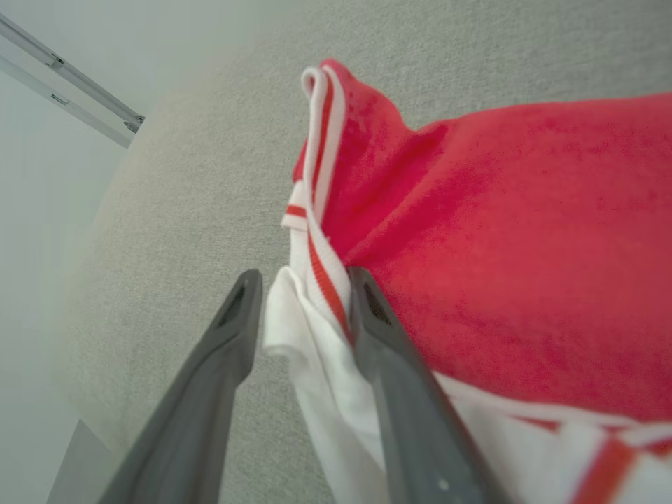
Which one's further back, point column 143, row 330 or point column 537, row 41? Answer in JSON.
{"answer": "point column 143, row 330"}
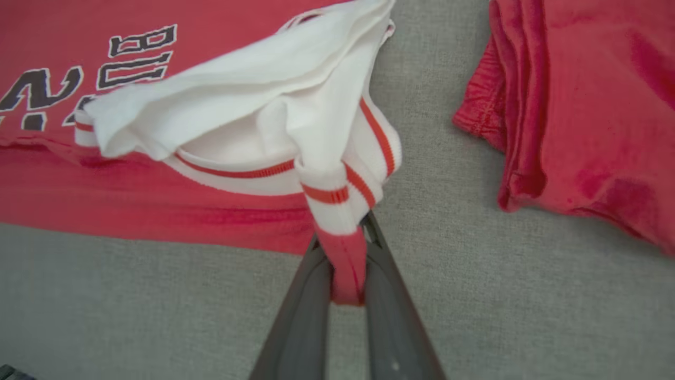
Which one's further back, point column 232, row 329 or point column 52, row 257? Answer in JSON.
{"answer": "point column 52, row 257"}
